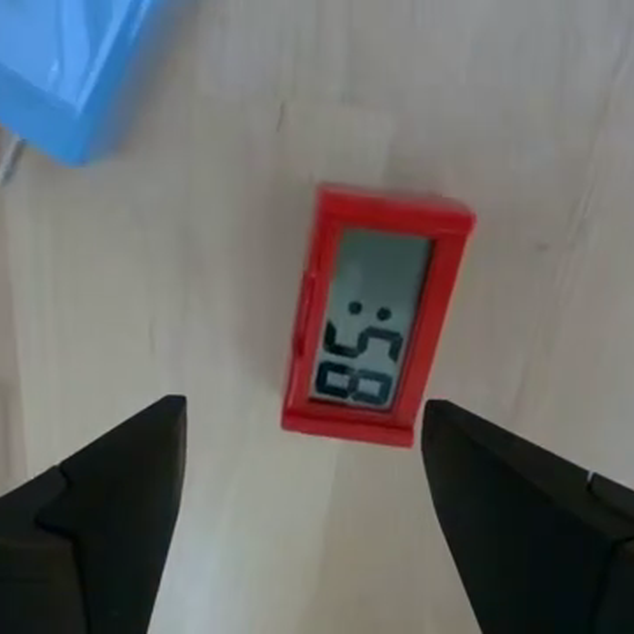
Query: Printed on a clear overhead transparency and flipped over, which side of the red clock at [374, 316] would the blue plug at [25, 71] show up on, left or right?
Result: right
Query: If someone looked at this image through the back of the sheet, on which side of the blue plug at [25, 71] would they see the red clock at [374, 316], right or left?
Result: left
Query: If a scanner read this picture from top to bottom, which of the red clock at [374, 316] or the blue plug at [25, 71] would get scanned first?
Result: the blue plug
